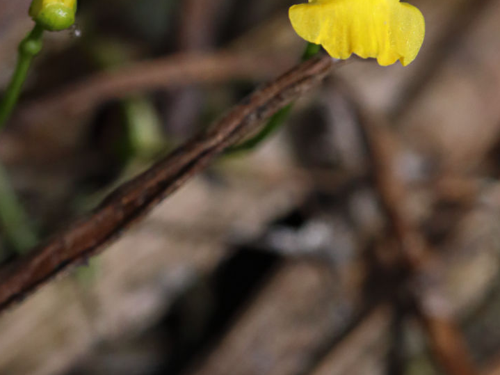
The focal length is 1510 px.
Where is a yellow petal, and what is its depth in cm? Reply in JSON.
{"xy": [363, 28], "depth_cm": 11.6}
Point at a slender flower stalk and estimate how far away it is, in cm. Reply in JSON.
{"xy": [28, 47], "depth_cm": 11.8}
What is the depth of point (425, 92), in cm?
18.0
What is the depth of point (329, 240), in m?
0.17
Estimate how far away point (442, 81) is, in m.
0.18
